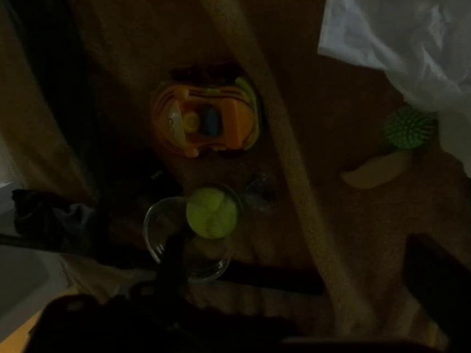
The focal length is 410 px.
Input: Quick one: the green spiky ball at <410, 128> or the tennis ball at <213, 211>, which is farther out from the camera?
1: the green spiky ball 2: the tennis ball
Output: 2: the tennis ball
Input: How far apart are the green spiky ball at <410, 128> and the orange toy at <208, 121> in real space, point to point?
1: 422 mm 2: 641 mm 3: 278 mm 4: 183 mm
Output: 4: 183 mm
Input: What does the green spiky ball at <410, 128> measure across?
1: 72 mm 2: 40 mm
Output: 2: 40 mm
